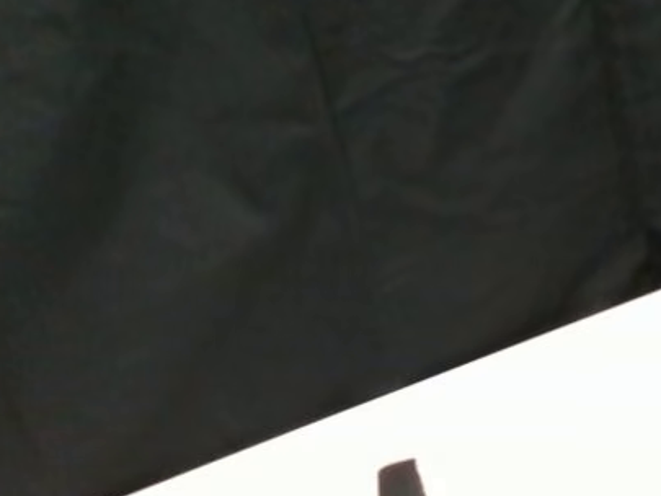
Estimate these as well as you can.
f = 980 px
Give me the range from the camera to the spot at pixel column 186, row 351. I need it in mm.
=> It's roughly 542 millimetres from the lens.
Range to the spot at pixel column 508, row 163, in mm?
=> I'd estimate 556 millimetres.
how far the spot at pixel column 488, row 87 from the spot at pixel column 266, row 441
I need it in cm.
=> Roughly 23.9 centimetres in a straight line.
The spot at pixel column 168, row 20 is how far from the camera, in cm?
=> Roughly 48.6 centimetres from the viewpoint.
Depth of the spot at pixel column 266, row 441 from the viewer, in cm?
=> Somewhere near 57.3 centimetres.
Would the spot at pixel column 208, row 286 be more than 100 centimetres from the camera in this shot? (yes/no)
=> No
